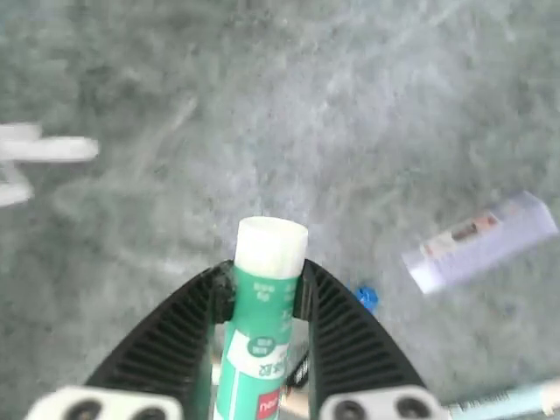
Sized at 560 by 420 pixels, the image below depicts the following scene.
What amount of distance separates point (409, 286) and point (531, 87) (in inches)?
3.95

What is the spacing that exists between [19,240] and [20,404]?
0.391ft

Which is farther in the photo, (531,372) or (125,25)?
(531,372)

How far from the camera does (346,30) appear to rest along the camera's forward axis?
0.473 ft

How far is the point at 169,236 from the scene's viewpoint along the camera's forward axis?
7.22 inches

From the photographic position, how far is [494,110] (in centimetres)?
15.6

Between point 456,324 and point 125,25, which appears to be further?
point 456,324

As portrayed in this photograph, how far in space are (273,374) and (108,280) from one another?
0.110 meters

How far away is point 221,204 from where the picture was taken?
175mm

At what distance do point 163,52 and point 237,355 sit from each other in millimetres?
112

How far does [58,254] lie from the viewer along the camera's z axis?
0.189 metres

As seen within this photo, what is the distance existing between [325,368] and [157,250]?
12.2 cm

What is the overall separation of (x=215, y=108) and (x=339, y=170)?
57 mm

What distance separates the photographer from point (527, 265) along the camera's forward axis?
0.614 ft

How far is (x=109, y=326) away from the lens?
0.681 feet

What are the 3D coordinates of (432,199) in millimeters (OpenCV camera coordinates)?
(63, -5, 173)

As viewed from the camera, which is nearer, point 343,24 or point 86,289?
point 343,24

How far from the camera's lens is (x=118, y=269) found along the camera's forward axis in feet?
0.628

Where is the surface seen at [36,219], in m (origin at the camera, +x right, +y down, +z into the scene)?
(-0.115, 0.004, 0.181)

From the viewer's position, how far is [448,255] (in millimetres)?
185

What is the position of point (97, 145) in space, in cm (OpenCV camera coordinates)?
(-7.9, -2.7, 16.5)
